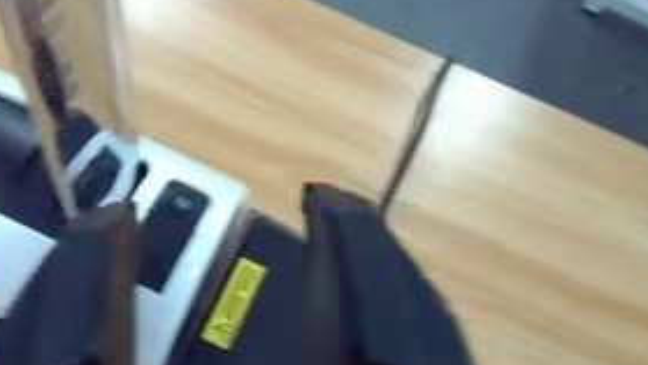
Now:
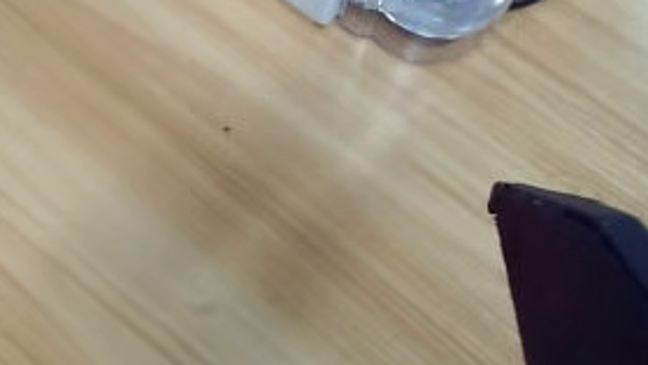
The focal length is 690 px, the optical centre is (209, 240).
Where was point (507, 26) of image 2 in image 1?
out of view
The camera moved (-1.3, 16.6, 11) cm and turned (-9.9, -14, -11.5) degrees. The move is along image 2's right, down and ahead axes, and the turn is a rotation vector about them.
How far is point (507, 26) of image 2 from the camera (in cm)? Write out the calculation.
Match in image 1: out of view, so can't triangulate
Depth: about 35.3 cm
